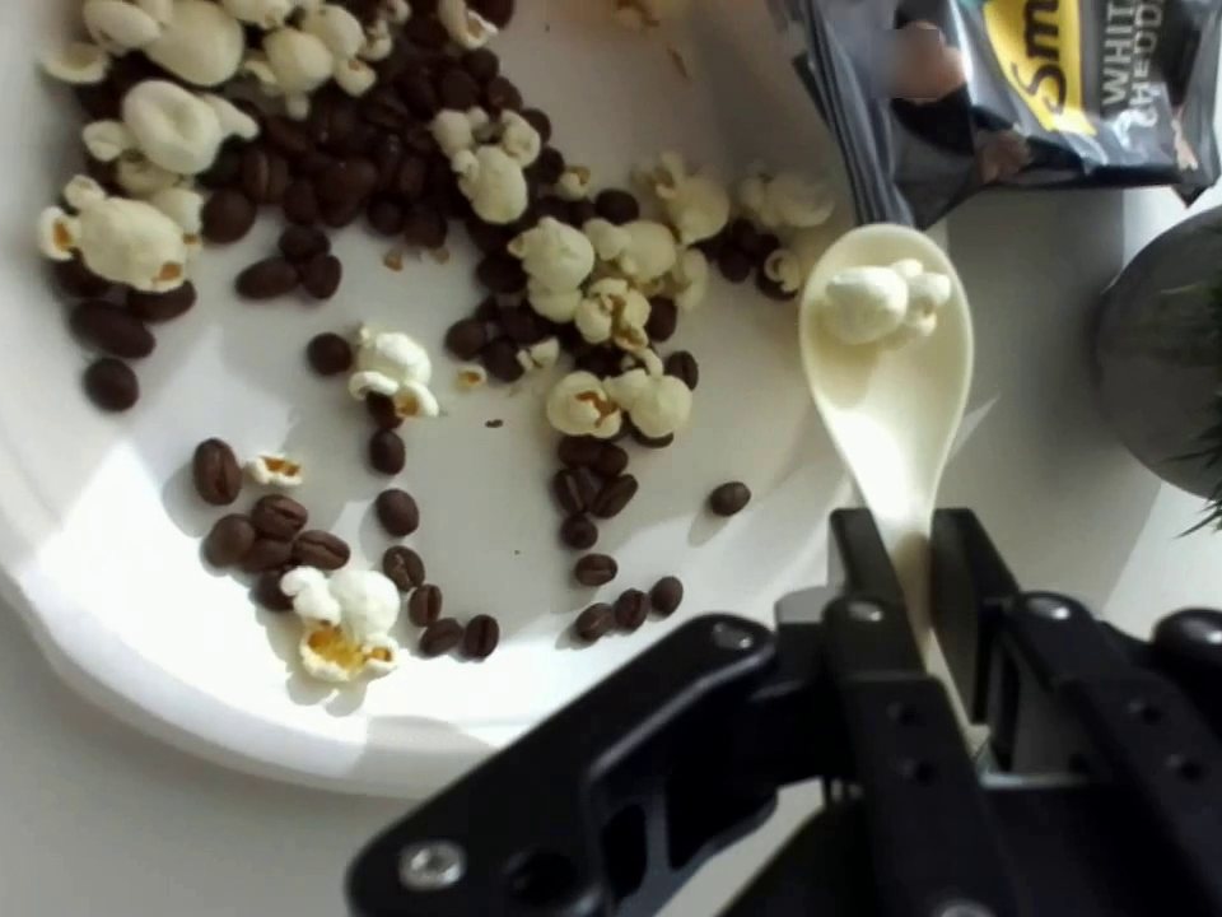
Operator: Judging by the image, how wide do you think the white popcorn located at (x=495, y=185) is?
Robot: A grasp on the white popcorn located at (x=495, y=185) requires a jaw opening of about 1.3 cm.
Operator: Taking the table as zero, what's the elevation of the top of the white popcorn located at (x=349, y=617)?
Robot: Measured up from the table, the highest point of the white popcorn located at (x=349, y=617) is at 1.8 cm.
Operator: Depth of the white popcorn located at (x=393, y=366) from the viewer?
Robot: The camera sees the white popcorn located at (x=393, y=366) at a depth of 19.0 cm.
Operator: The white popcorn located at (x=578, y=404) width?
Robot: Width-wise, the white popcorn located at (x=578, y=404) comes in at 1.6 cm.
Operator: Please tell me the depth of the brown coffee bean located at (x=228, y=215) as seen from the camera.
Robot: Relative to the camera, the brown coffee bean located at (x=228, y=215) sits at a depth of 17.9 cm.
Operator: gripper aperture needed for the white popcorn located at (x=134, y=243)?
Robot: From the image, the width of the white popcorn located at (x=134, y=243) is estimated at 1.5 cm.
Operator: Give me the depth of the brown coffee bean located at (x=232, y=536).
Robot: The range from the camera to the brown coffee bean located at (x=232, y=536) is 18.6 cm.
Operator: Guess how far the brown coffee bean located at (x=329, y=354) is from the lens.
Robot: The brown coffee bean located at (x=329, y=354) has a depth from the camera of 19.2 cm.
